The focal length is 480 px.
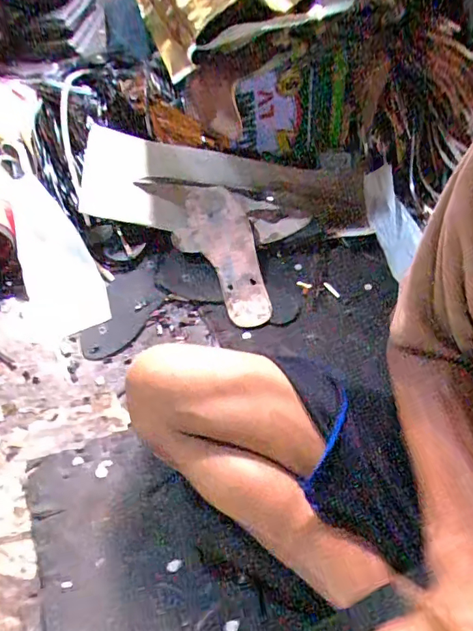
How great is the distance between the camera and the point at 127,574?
0.517 metres

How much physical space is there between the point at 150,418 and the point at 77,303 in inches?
16.48

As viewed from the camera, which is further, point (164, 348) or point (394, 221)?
point (394, 221)

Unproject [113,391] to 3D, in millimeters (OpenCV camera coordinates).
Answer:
(-169, 104, 655)

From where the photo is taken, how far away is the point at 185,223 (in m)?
0.804

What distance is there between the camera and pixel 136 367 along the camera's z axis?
498mm

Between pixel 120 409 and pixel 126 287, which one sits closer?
pixel 120 409

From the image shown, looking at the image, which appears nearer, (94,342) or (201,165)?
(94,342)

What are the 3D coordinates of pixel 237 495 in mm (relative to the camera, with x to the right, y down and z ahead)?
(1, 173, 457)

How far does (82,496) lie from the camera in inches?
22.49

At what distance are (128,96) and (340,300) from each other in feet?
1.737

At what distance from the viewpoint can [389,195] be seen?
779 mm

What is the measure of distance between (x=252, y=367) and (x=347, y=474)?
140mm

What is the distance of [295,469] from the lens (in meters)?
0.450

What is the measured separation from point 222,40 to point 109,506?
2.041ft

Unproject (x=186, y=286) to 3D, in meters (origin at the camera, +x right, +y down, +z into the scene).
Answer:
(-0.080, -0.046, 0.763)

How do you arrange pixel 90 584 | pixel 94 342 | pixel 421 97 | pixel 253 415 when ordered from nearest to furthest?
1. pixel 253 415
2. pixel 90 584
3. pixel 94 342
4. pixel 421 97

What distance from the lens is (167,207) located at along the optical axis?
795 millimetres

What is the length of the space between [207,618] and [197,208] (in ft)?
1.910

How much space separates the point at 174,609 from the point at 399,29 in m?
0.885

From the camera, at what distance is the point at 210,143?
0.810 meters

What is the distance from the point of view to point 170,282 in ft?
2.520

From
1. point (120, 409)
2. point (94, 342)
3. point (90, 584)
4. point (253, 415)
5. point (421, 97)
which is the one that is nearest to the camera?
point (253, 415)
